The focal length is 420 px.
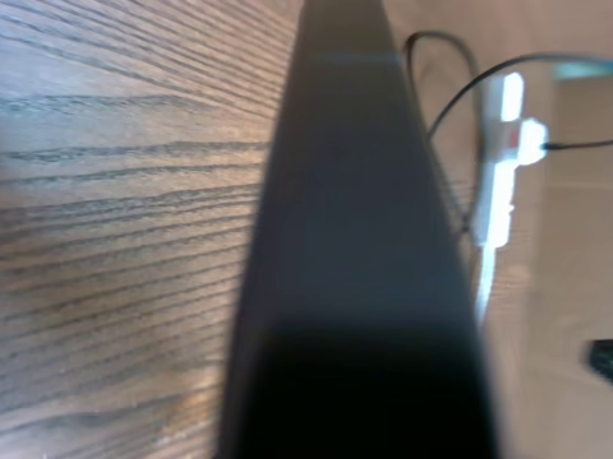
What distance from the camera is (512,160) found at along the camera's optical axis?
18.44 inches

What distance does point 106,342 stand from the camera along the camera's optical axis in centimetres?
16.2

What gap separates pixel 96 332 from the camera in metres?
0.158

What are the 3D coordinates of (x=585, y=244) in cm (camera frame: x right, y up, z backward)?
(54.5, -2.9, -80.4)

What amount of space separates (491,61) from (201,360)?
1.551 feet

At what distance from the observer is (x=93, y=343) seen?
6.22 inches

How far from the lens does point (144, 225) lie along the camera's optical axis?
169mm

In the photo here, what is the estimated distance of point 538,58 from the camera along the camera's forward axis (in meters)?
0.670

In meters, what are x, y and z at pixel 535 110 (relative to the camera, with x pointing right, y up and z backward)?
(0.387, 0.202, -0.695)

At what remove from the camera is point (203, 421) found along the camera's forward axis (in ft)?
0.672

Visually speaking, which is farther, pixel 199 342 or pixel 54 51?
pixel 199 342

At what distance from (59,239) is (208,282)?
7.1 centimetres

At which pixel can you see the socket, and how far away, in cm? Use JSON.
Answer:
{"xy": [499, 180], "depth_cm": 48.8}

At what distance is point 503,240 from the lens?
52.0cm

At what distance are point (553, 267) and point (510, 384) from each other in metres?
0.252

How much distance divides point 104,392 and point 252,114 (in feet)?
0.462

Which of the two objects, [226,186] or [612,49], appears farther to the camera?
[612,49]
